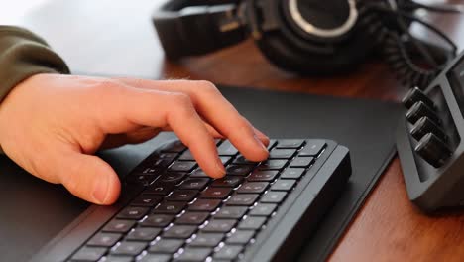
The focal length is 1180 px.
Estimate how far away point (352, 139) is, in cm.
61.4
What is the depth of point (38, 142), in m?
0.589
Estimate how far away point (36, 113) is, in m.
0.596
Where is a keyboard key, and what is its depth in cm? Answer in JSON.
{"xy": [206, 240], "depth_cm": 49.8}
